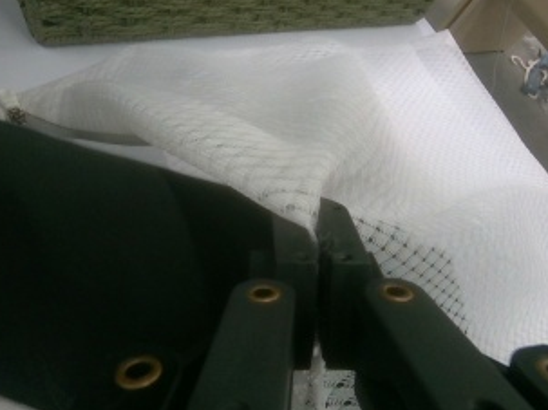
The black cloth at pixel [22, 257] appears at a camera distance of 0.133 metres.
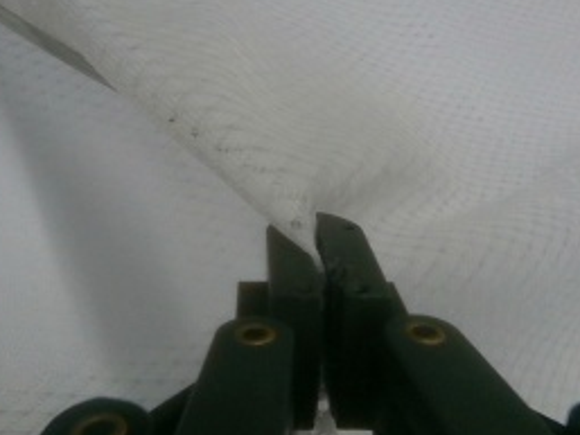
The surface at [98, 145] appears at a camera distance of 0.176 metres.
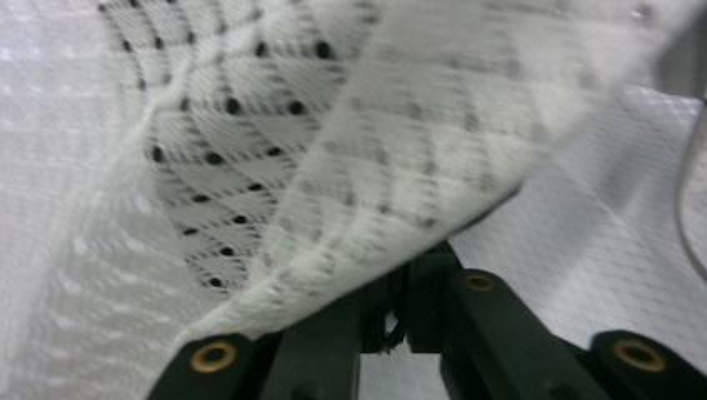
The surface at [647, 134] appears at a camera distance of 0.184 metres.
